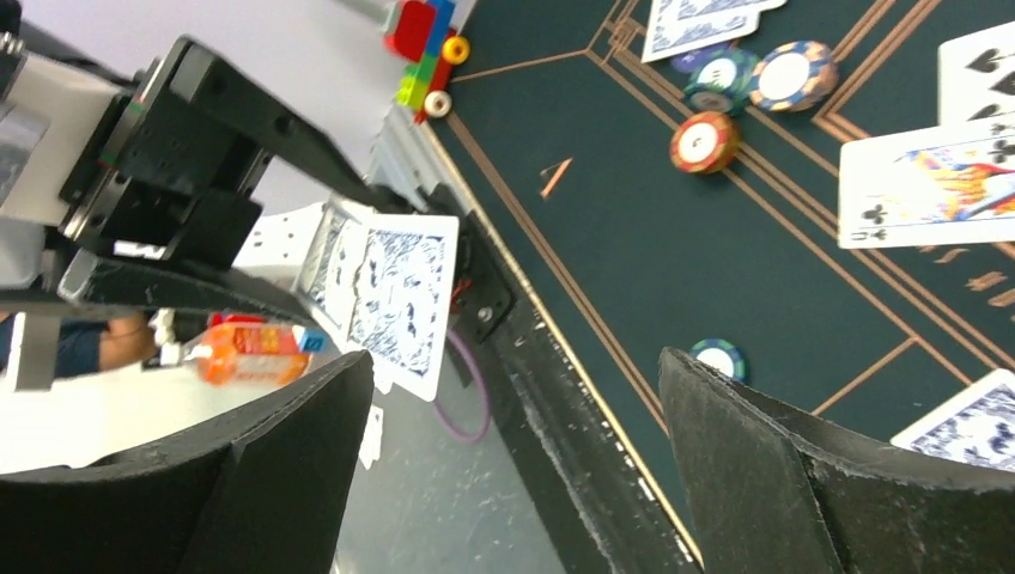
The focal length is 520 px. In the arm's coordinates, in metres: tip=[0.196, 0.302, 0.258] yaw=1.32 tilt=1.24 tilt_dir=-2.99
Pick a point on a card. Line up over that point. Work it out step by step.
Card: at (924, 178)
Spot straight below the gripper: (818, 404)
Gap right in the image ≈ 0.070 m
Gap up in the image ≈ 0.117 m
Image right, in the arm's axes = (cos(yaw), sin(yaw)) = (cos(1.32), sin(1.32)) = (0.248, 0.969)
Image up, in the arm's axes = (-sin(yaw), cos(yaw)) = (-0.969, 0.248)
Move = gap right · image right + gap up · image up = 0.070 · (0.248, 0.969) + 0.117 · (-0.969, 0.248) = (-0.096, 0.097) m
Target = tip + move = (0.196, 0.302) + (-0.096, 0.097) = (0.100, 0.399) m
Distance to move = √((-0.096)² + 0.097²) = 0.136 m
Lined up to begin with (within 0.02 m)? 0.136 ≥ 0.02, so no
